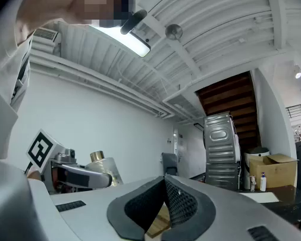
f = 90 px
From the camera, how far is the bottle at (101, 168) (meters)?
0.16m

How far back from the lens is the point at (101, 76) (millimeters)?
1553mm

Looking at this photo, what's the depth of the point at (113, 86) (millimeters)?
1801mm

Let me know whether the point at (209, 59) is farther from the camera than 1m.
yes

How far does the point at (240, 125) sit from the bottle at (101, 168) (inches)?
116in

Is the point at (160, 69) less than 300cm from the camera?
yes

